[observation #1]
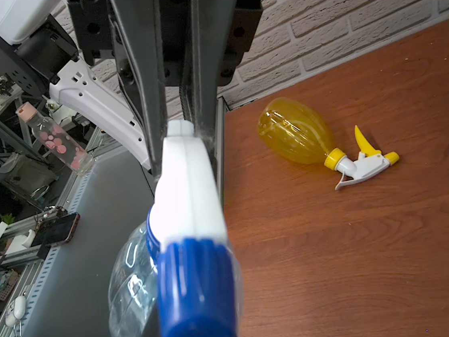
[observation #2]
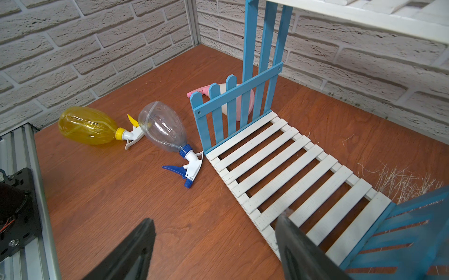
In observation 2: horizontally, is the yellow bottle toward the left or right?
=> left
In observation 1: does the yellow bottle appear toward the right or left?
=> right
